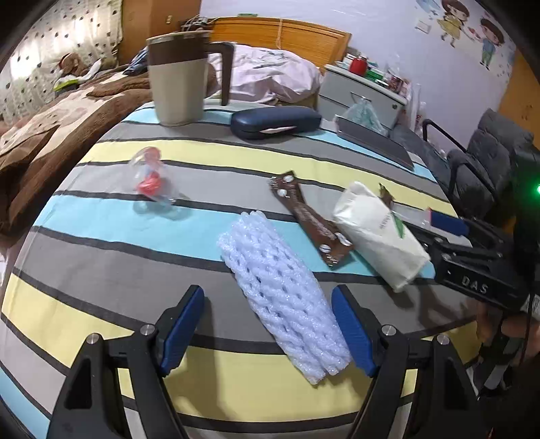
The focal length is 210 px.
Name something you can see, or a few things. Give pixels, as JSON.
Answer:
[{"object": "foam net", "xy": [284, 294]}]

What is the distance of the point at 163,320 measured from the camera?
7.8cm

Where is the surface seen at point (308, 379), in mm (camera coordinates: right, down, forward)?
(23, 82, 94)

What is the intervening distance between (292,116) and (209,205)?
0.183m

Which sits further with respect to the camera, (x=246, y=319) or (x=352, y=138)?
(x=352, y=138)

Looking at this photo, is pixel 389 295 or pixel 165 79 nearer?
pixel 389 295

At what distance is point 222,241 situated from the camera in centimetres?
13.7

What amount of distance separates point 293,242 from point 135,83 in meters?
0.811

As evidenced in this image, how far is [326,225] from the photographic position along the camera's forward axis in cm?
16.0

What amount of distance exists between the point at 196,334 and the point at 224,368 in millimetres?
26

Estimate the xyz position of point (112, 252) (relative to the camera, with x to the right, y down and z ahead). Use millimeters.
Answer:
(-113, 14, 121)

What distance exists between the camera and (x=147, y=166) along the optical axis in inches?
5.83

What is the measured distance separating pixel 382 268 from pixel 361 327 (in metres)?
0.075

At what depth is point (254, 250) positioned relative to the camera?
0.422ft

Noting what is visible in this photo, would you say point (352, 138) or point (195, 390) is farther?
point (352, 138)

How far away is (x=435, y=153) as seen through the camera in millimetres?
582

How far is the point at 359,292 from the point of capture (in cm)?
13.8

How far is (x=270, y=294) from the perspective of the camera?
11.5cm
